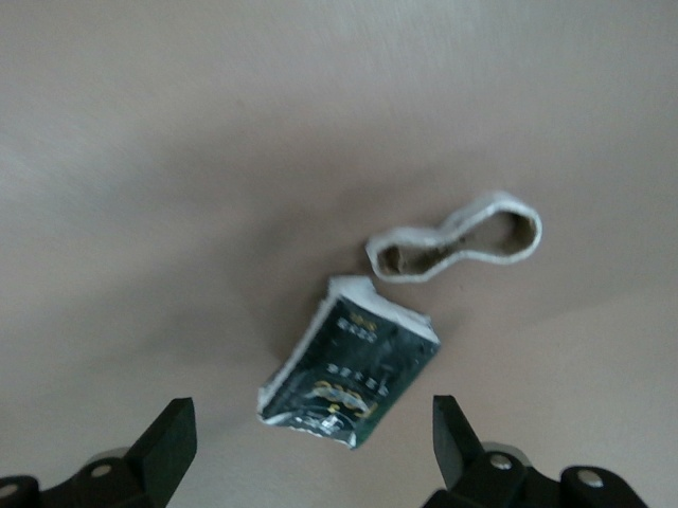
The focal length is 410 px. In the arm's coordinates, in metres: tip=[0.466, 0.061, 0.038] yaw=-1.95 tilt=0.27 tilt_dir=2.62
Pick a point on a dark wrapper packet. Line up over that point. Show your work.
Dark wrapper packet: pixel (366, 346)
Where the gripper would land: (318, 370)
Error right in the picture: about 0.022 m
Error up in the picture: about 0.013 m
Picture right, in the arm's axes = (cos(yaw), sin(yaw)) = (cos(-1.95), sin(-1.95)) = (-0.370, -0.929)
Picture up, in the arm's axes = (-sin(yaw), cos(yaw)) = (0.929, -0.370)
Move = error right * picture right + error up * picture up = 0.022 * (-0.370, -0.929) + 0.013 * (0.929, -0.370) = (0.004, -0.025) m
New position = tip + move = (0.466, 0.061) + (0.004, -0.025) = (0.470, 0.036) m
Length of the move = sqrt(0.004^2 + (-0.025)^2) = 0.025 m
Lined up before the move (within 0.02 m)? 0.025 >= 0.02, so no
